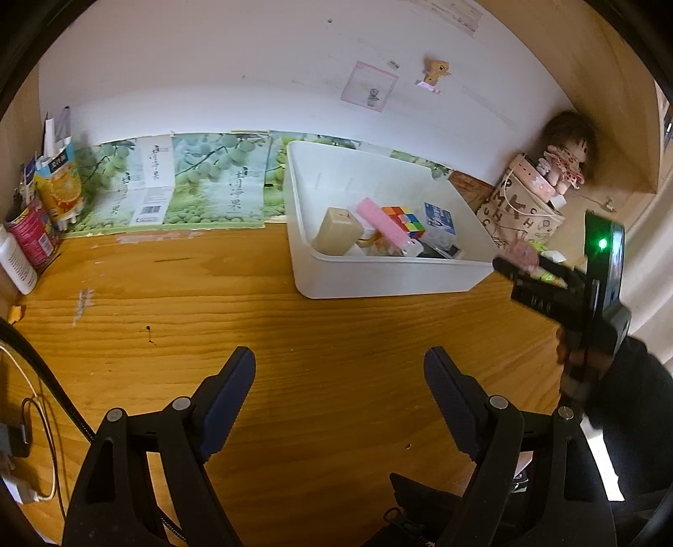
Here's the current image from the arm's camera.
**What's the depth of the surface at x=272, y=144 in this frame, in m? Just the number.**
0.354

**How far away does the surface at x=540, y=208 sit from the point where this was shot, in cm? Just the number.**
42.0

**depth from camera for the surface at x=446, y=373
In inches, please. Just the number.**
3.6

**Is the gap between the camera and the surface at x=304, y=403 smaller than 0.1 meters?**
No.

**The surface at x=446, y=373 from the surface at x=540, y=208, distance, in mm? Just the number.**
558

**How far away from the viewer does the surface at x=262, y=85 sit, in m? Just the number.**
0.269

